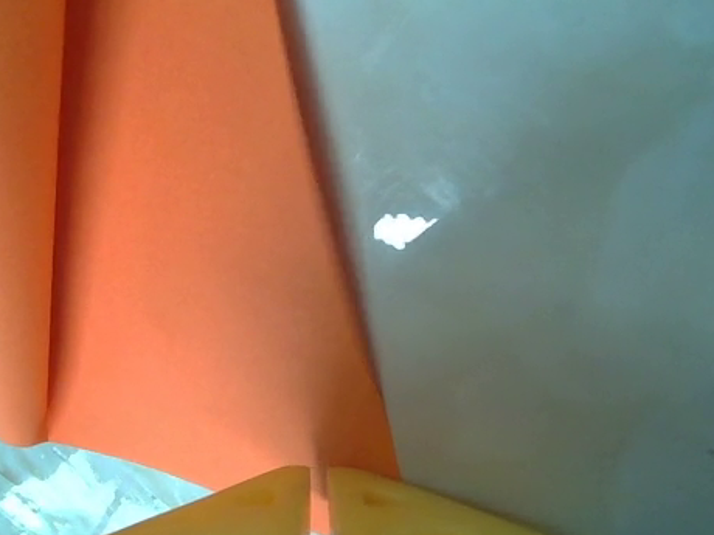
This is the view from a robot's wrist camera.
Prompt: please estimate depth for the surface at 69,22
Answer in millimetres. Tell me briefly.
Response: 72 mm or so.

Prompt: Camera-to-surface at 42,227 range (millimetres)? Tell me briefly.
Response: About 85 mm from the camera.

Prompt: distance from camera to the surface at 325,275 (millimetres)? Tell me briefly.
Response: It's 70 mm away.

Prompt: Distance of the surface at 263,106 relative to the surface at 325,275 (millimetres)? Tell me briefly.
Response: Close to 20 mm.

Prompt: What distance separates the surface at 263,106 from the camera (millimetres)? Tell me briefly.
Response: About 64 mm.

